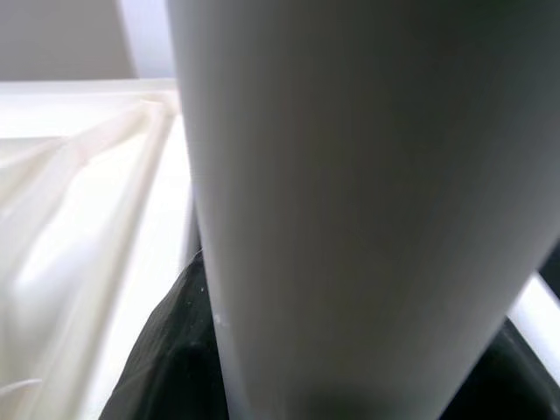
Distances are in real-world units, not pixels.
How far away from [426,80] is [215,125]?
3.3 cm

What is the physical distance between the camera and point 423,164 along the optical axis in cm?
4.7

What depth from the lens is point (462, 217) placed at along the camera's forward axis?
5.1 centimetres

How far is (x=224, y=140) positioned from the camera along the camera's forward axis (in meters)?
0.06

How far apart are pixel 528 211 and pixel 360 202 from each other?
0.03 metres

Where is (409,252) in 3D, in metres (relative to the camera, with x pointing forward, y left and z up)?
(0.053, -0.019, -0.007)

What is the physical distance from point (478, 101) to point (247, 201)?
35 millimetres

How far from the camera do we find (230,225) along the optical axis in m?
0.06

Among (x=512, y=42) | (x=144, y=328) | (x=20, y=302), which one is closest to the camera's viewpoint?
(x=512, y=42)

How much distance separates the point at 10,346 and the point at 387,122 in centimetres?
26.4

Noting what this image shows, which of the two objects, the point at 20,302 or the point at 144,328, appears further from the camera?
the point at 20,302

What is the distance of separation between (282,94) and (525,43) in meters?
0.03

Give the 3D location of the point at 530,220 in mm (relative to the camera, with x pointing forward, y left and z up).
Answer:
(59, -42, -2)

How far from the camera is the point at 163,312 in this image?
6.5 cm

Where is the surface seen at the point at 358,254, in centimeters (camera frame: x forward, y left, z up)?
(5.4, -1.2, -0.7)

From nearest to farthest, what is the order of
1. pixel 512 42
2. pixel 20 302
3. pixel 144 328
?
pixel 512 42, pixel 144 328, pixel 20 302

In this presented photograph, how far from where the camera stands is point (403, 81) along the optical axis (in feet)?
0.14

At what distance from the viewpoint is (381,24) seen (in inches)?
1.64

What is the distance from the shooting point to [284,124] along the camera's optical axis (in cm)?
5.0

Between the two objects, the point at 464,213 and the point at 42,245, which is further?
the point at 42,245

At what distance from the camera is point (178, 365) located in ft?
0.18

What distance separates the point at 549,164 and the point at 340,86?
0.03m

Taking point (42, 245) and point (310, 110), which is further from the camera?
point (42, 245)
